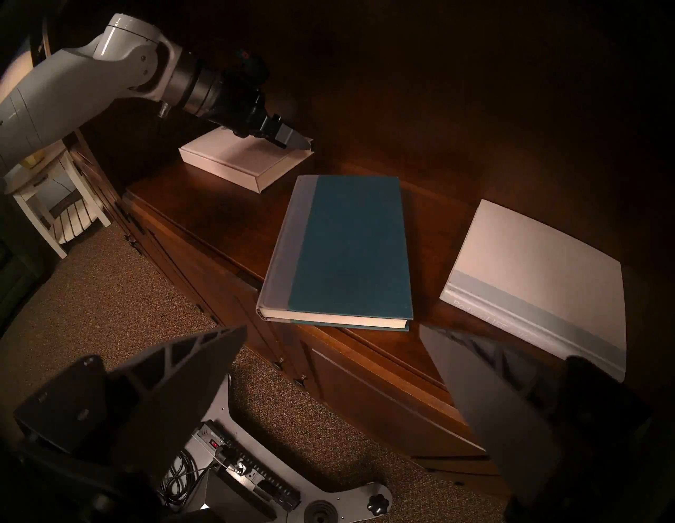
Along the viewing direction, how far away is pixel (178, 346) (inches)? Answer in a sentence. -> From where the picture was taken, pixel (178, 346) is about 3.1 in away.
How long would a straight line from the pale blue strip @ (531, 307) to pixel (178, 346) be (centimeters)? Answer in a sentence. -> The actual distance between the pale blue strip @ (531, 307) and pixel (178, 346) is close to 32.6 cm.
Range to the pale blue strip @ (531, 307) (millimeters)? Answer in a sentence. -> From where the picture was taken, the pale blue strip @ (531, 307) is about 258 mm away.
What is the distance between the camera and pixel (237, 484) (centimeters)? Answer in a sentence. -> The z-distance from the camera to pixel (237, 484) is 63.8 cm.
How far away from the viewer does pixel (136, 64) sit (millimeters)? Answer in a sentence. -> The camera sees pixel (136, 64) at a depth of 233 mm.
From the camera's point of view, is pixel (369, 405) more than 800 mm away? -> No.
